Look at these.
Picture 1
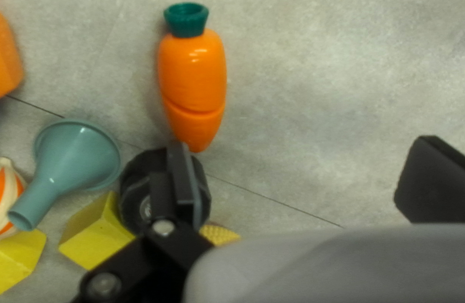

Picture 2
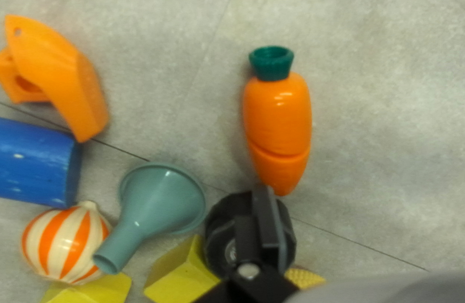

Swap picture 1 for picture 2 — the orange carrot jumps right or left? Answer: right
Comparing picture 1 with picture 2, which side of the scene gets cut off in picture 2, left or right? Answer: right
